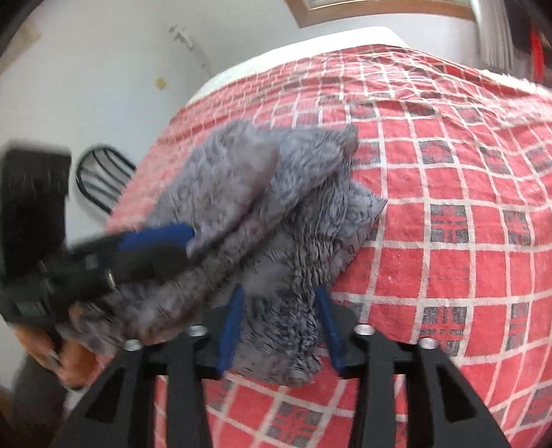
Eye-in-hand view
What distance is pixel x=136, y=125 from the camera at?

117.2 centimeters

What distance is pixel x=292, y=256 from the camera at?

18.6 centimeters

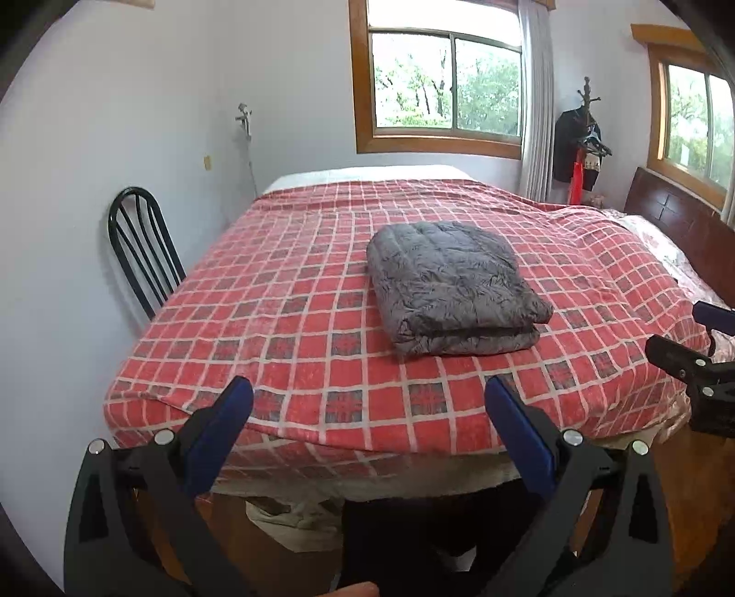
What distance is pixel x=339, y=201 from the camera at?

88.7 centimeters

What distance is pixel x=435, y=273 from the camera at?

31.9 centimeters

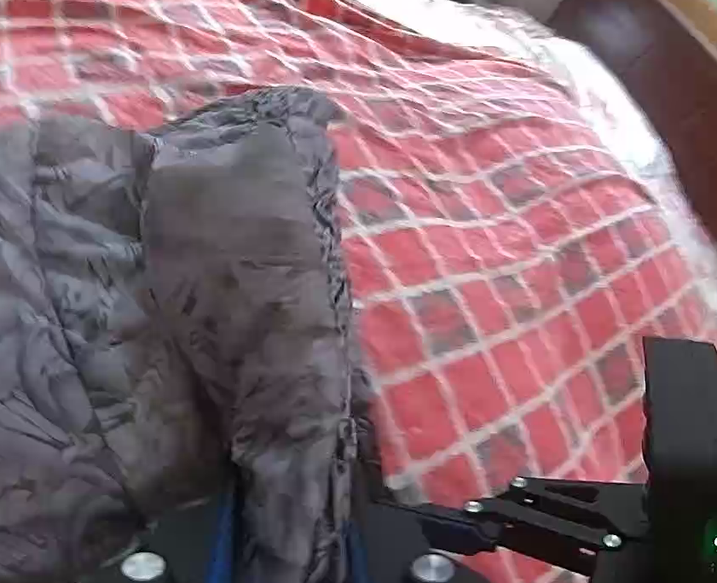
What distance is pixel x=558, y=490 from the camera at?

21.0 centimeters

What distance is pixel x=446, y=582 from the camera at?

7.4 centimeters

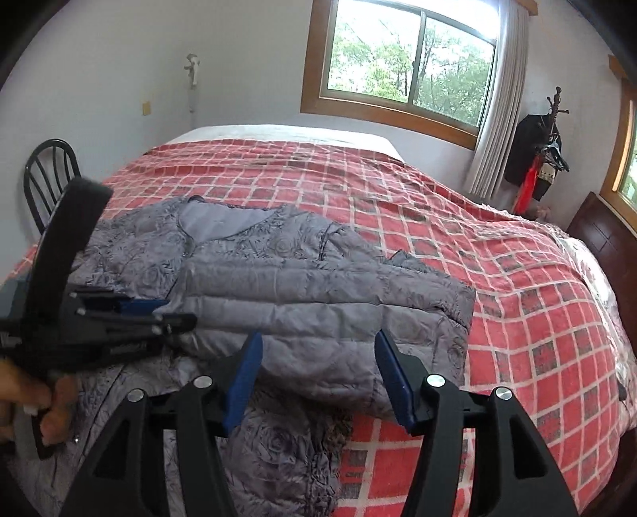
What distance is pixel x=420, y=133 from the camera at?

157.9 centimeters

What distance is pixel x=445, y=218 from the camera at?

45.0 centimeters

